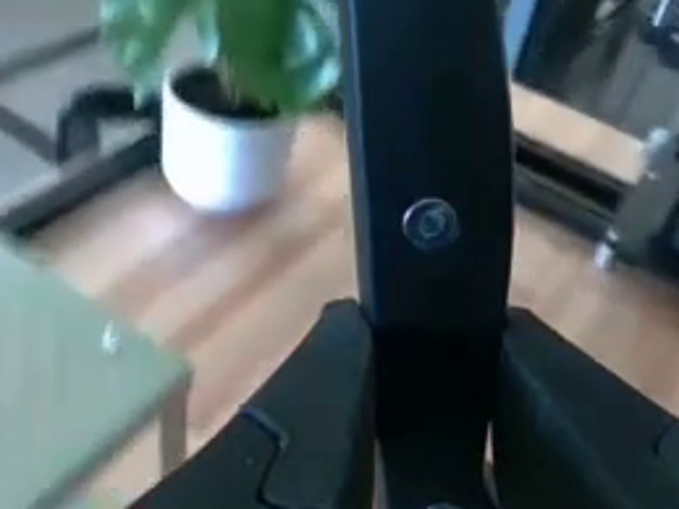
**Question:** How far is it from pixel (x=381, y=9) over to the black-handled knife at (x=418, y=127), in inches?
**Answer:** 0.5 inches

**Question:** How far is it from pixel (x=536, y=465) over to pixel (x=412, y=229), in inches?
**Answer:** 1.1 inches

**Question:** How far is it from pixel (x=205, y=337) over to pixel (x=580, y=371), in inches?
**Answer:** 18.1 inches

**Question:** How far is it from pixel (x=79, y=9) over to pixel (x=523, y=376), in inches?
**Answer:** 121.4 inches

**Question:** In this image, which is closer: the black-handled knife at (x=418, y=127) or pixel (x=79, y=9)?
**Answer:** the black-handled knife at (x=418, y=127)

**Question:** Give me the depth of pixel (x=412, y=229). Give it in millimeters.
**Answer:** 90 millimeters

